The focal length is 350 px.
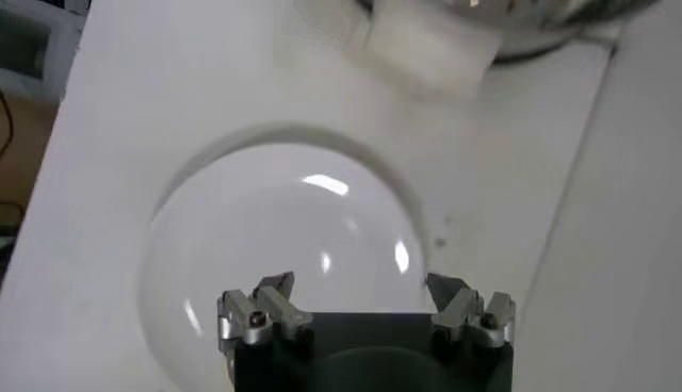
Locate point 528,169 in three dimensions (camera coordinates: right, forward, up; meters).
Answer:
(0.236, 0.448, 0.036)

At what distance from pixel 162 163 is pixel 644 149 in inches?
23.48

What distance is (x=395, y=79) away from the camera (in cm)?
40.6

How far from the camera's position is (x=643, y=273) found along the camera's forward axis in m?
0.477

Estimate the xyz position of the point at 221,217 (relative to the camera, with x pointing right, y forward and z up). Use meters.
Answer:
(-0.135, 0.378, -0.022)

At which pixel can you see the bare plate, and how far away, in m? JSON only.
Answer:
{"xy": [276, 214], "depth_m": 0.391}

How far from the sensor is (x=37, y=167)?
0.778 meters

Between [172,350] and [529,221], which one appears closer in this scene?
[172,350]

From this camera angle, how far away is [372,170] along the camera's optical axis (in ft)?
1.349

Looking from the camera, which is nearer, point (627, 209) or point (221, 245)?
point (221, 245)

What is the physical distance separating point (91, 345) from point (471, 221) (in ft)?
1.505

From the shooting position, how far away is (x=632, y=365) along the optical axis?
0.486m

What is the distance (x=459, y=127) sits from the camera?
1.399ft

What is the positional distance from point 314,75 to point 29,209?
326 mm

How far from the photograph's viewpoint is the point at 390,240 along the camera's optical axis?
1.358 ft

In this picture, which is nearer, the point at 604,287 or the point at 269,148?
the point at 269,148

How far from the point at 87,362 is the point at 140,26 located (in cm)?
36.2

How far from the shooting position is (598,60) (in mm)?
452
